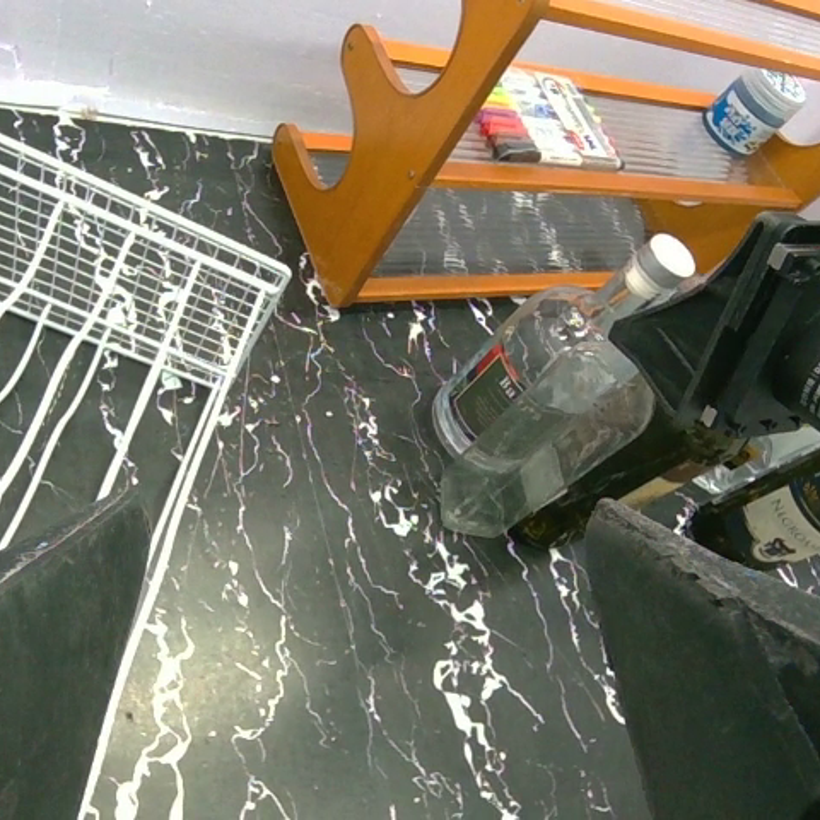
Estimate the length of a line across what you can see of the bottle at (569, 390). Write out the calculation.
Real size ≈ 11.5 cm
Endpoints: (512, 317), (614, 449)
Apparent size = √((614 − 512)² + (449 − 317)²) = 167 px
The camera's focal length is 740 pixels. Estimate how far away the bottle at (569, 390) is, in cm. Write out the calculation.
Distance from the camera = focal length × real size / apparent size = 740 × 11.5 / 167 = 51.0 cm
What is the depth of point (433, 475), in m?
0.589
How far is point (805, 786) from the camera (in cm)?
7.3
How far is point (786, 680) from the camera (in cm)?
7.7
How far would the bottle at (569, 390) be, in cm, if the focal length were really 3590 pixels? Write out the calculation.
Distance from the camera = focal length × real size / apparent size = 3590 × 11.5 / 167 = 247.2 cm
